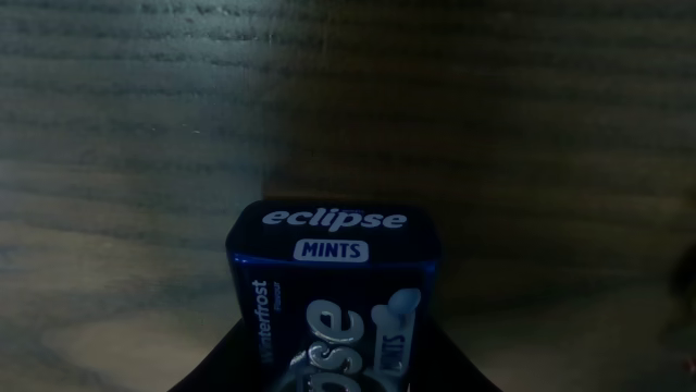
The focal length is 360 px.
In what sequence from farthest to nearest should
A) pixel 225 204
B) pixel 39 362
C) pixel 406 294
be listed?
1. pixel 39 362
2. pixel 225 204
3. pixel 406 294

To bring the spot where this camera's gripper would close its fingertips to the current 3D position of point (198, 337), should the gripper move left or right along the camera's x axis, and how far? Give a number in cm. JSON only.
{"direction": "left", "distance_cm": 4.3}

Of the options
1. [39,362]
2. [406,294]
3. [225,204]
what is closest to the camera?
[406,294]

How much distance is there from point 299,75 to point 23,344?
4.66 inches

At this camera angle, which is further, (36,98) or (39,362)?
(39,362)

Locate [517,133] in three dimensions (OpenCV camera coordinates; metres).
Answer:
(0.034, -0.013, 0.071)

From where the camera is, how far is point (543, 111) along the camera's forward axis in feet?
0.23

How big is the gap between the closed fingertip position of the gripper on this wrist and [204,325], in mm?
40

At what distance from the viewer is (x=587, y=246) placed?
0.270 ft

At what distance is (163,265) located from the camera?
0.09 meters

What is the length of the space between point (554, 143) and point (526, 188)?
1.1 cm

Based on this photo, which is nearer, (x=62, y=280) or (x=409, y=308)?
(x=409, y=308)

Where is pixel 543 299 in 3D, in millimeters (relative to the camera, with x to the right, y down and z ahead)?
(50, 26, 90)

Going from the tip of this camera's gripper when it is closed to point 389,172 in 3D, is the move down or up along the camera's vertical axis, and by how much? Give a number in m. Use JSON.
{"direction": "up", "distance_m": 0.036}

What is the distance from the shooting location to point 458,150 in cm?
7.4

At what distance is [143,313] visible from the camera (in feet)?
0.33

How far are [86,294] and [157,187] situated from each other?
0.04 meters

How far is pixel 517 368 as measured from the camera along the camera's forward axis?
0.334 feet

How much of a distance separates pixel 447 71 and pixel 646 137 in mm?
43

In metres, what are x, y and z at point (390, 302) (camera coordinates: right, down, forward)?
(0.008, 0.018, 0.061)

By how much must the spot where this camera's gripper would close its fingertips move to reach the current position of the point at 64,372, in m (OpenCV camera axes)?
(-0.090, 0.025, 0.013)

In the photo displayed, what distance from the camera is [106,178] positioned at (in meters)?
0.08

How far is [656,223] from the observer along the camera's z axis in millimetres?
79

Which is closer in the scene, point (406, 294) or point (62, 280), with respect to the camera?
point (406, 294)

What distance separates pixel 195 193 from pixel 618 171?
0.09 meters

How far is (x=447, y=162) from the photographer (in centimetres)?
7.5
